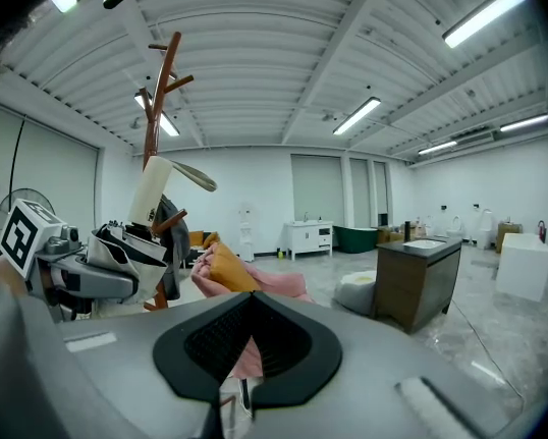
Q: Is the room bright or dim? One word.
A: Bright
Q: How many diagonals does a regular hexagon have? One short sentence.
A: A regular hexagon has nine diagonals.
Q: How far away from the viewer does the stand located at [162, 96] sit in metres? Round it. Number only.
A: 0.3
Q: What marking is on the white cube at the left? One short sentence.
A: It has a black and white square marker, like a fiducial tag.
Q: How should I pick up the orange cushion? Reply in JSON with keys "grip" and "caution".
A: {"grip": "Pinch a corner or edge of the soft fabric firmly", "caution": "Lift slowly so the pink fabric beside it isn't dragged along"}
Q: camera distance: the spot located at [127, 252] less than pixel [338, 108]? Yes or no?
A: Yes.
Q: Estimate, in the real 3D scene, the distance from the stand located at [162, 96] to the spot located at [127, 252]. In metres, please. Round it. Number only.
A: 0.4
